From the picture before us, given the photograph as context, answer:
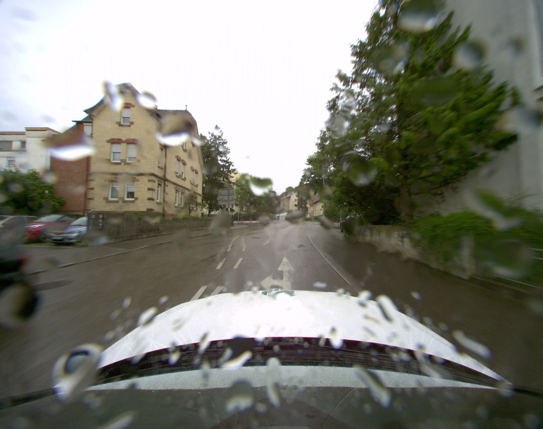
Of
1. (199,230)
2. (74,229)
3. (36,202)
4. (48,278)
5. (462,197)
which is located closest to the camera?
(48,278)

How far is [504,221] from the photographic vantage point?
4267 mm

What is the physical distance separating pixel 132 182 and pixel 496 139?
805 inches

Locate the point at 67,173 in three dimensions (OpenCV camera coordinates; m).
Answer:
(-16.37, -3.07, 15.99)

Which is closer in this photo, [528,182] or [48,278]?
[48,278]

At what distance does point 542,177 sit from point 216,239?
1352 cm

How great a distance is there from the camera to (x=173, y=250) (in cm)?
942

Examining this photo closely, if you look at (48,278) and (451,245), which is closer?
(48,278)

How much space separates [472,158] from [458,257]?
3.19 meters

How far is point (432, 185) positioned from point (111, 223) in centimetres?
1491

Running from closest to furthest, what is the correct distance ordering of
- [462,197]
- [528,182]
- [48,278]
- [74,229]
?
[48,278] < [528,182] < [462,197] < [74,229]

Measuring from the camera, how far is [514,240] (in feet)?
13.8

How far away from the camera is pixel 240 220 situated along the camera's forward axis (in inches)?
1759

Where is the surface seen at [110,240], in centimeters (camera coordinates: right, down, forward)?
(-852, 141, 1053)

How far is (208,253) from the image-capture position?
8.44 m

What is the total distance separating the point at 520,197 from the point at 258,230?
61.7 ft

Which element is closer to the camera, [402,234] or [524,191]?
[524,191]

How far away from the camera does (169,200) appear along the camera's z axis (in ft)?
61.6

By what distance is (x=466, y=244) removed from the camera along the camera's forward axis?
4420mm

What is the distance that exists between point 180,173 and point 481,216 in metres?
22.2

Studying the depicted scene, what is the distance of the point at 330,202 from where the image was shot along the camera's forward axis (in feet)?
40.8

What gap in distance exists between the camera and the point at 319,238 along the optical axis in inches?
487

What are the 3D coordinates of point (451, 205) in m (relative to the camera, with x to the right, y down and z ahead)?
(5.87, -0.25, 6.78)
